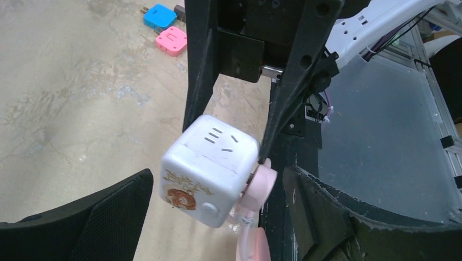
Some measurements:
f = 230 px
Should a centred tool travel towards or away from the left side of the frame to grab the blue plug at <159, 17>?
Towards
Which side of centre, left or right, is the only one the blue plug at <159, 17> is absent from?
Right
